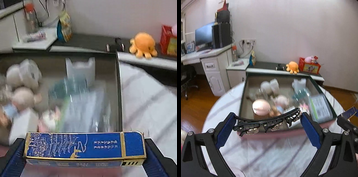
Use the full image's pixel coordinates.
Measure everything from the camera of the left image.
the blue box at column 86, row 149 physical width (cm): 2.2
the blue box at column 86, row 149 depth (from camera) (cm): 10.2
